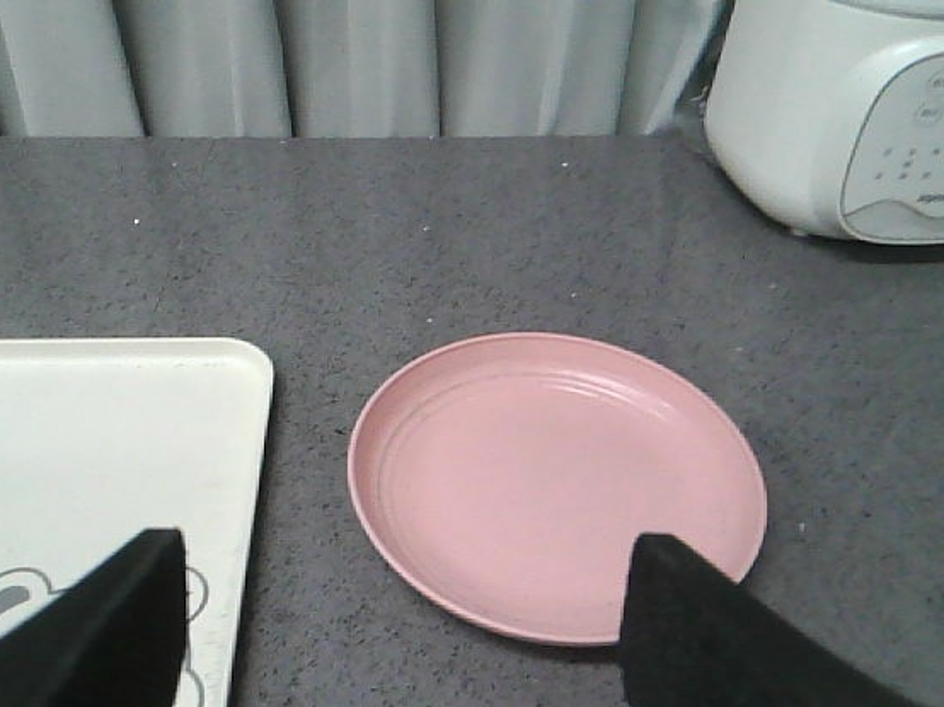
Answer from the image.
1. Robot, how far forward along the tool axis is the pink plate from your fingertips?
[A] 292 mm
[B] 1218 mm
[C] 597 mm
[A] 292 mm
2. what sideways move puts the gripper in line with the pink plate?
[A] 59 mm left
[B] 59 mm right
[B] 59 mm right
